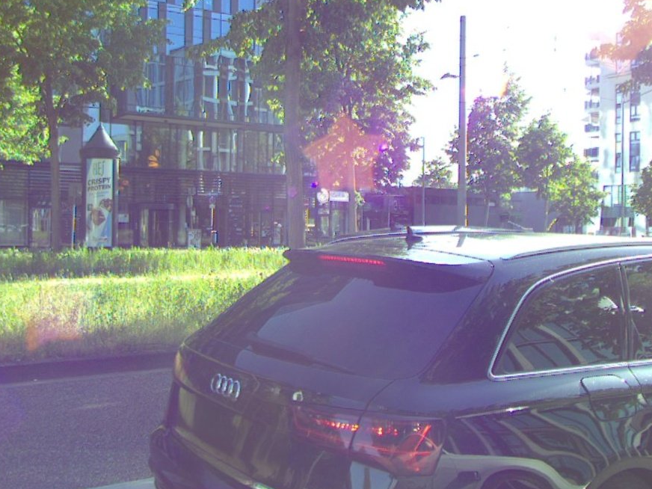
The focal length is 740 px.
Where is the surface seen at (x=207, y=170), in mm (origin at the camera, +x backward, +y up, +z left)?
(-49260, 4784, 8084)

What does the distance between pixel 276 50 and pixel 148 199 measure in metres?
38.1

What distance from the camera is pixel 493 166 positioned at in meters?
44.2

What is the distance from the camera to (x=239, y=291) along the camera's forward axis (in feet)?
9.65

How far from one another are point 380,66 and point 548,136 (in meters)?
9.14

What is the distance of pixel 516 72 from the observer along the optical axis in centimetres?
4566

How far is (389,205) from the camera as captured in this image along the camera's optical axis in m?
43.0

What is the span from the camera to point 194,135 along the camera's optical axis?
5466 centimetres

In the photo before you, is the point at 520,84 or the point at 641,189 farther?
the point at 641,189

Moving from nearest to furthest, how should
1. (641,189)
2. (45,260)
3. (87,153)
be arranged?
1. (45,260)
2. (87,153)
3. (641,189)

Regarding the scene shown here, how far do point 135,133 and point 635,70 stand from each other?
46.5m

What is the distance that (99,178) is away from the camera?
28.7 m

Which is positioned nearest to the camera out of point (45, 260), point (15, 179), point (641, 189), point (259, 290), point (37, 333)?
point (259, 290)

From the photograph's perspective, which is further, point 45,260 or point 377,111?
point 377,111

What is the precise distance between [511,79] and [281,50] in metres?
38.5

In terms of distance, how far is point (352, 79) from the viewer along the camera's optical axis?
23416 millimetres

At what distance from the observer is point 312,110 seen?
26.4m

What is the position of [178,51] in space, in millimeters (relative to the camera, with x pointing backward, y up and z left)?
(-8952, 2309, 1845)

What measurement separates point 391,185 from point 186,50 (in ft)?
105

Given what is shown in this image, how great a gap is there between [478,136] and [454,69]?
57.6 ft

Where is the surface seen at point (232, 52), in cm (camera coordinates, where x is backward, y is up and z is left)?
(-931, 237, 122)

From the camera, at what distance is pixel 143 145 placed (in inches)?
2233

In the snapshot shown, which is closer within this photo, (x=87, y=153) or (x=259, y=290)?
(x=259, y=290)
